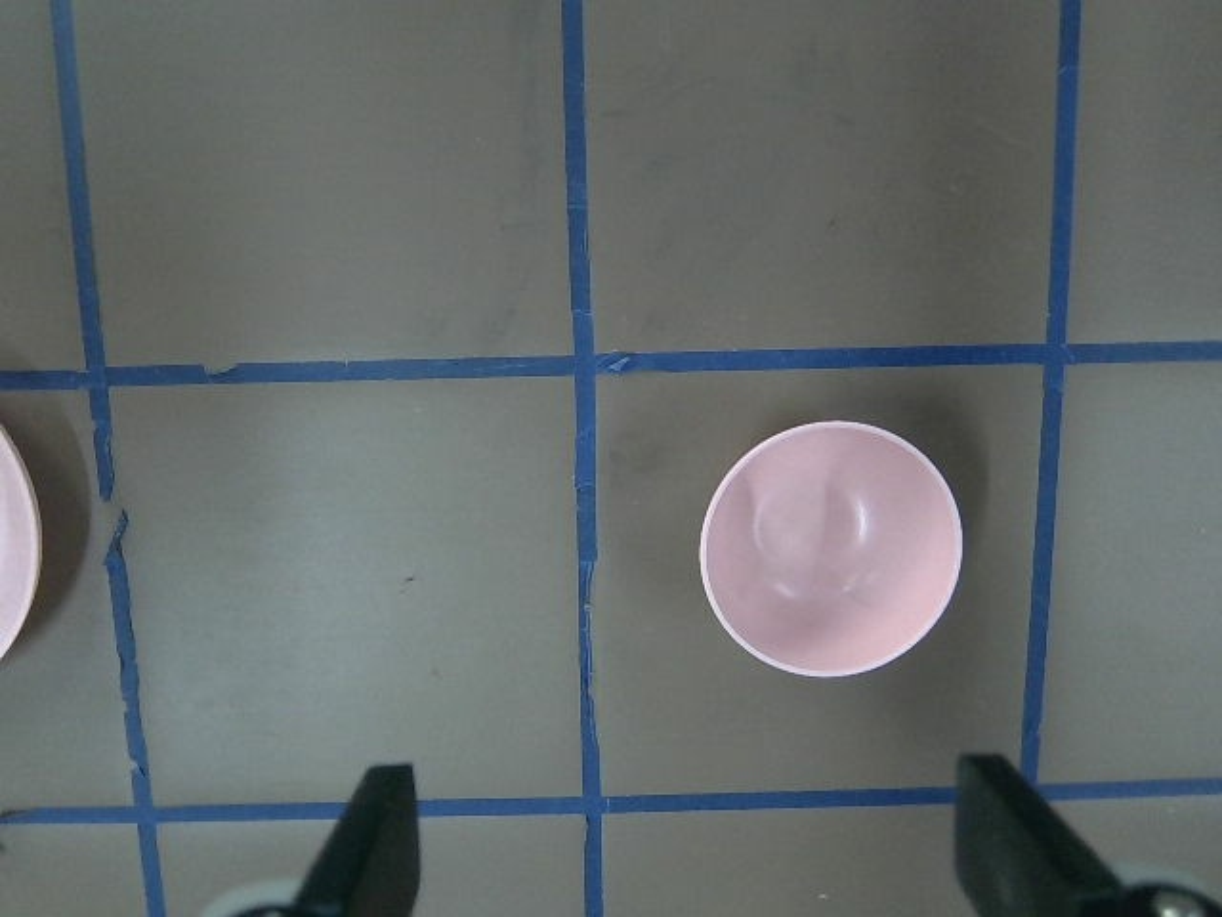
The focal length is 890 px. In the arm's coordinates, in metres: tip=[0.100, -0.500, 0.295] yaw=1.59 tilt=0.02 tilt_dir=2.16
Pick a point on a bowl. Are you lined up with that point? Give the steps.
Bowl: at (833, 530)
Spot straight below the gripper: (636, 521)
Error right in the image: about 0.099 m
Error up in the image: about -0.007 m
Image right, in the arm's axes = (cos(yaw), sin(yaw)) = (cos(1.59), sin(1.59)) = (-0.019, 1.000)
Image up, in the arm's axes = (-sin(yaw), cos(yaw)) = (-1.000, -0.019)
Move = error right * image right + error up * image up = 0.099 * (-0.019, 1.000) + (-0.007) * (-1.000, -0.019) = (0.005, 0.099) m
Goal = tip + move = (0.100, -0.500) + (0.005, 0.099) = (0.105, -0.401) m
Length of the move = sqrt(0.005^2 + 0.099^2) = 0.099 m
Lined up (within 0.02 m)? 0.099 >= 0.02, so no
